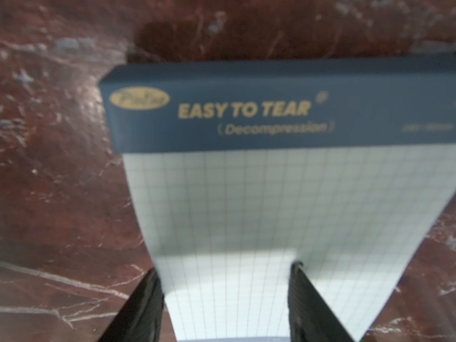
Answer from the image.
The dark blue header at pixel column 297, row 103 doesn't move. Which direction in the frame, up or down, does the top page at pixel column 278, row 207 have to travel to reach it? -> Up
Holding the top page at pixel column 278, row 207 in place, would the gripper need a rightward shift to come in line with it? (Y/N) -> Y
Which way along the left-right axis of the frame is the hand from the dark blue header at pixel column 297, row 103? -> Left
